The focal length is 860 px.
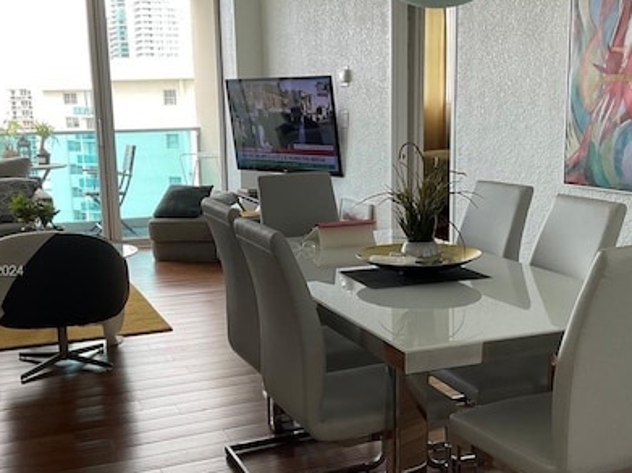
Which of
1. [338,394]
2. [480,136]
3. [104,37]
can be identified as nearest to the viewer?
[338,394]

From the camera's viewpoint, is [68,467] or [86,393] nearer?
[68,467]

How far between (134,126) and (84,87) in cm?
66

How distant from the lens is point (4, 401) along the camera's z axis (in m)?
4.03

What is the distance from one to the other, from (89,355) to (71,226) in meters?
3.83

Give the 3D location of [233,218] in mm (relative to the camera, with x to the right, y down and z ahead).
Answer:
(-272, -58, 2874)

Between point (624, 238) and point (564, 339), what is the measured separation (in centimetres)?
181

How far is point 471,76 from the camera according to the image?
4737 mm

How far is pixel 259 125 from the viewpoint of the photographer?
7368 mm

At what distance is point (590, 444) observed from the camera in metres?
2.08

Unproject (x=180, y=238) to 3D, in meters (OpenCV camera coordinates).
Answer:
(-1.16, 0.02, 7.47)

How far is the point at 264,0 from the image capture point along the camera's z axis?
26.0 feet

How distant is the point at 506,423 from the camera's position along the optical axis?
2355 millimetres

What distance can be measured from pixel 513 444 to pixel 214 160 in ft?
22.7

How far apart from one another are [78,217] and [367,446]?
5.73m

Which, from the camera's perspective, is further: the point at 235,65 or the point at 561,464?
the point at 235,65

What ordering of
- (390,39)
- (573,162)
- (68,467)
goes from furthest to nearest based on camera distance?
1. (390,39)
2. (573,162)
3. (68,467)

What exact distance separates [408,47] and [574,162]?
7.07 feet

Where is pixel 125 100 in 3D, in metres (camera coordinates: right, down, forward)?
(-1.83, -1.30, 8.45)

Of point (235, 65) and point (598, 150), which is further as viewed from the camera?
point (235, 65)

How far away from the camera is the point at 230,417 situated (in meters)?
3.74

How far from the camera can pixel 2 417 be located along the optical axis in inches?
151

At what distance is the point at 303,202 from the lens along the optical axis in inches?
169
